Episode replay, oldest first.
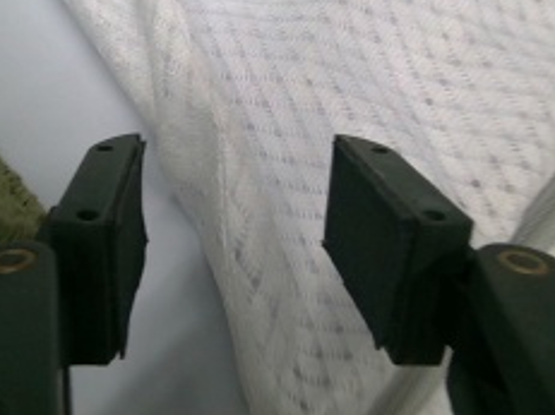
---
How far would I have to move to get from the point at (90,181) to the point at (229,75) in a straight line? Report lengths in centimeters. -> 7.1 cm.
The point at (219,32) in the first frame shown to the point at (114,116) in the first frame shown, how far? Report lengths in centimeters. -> 3.9 cm.
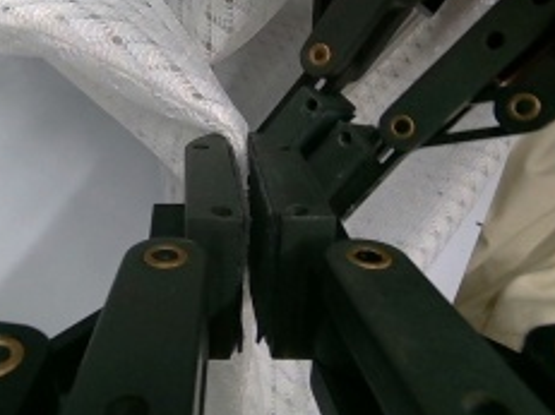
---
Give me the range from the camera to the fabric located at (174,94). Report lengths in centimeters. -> 10.0 cm.
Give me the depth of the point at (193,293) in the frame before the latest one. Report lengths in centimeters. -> 12.9 cm.
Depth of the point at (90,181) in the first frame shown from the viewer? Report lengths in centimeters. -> 8.2 cm.
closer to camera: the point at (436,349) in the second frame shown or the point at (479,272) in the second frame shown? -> The point at (436,349) in the second frame shown.
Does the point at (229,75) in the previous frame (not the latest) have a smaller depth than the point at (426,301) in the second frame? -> No.
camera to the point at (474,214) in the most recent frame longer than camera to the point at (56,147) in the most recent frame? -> Yes.
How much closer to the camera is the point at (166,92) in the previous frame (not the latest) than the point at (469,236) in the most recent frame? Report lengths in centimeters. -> 7.2 cm.
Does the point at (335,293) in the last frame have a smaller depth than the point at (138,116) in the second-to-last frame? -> Yes.
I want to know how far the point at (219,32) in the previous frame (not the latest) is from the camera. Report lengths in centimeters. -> 14.7 cm.
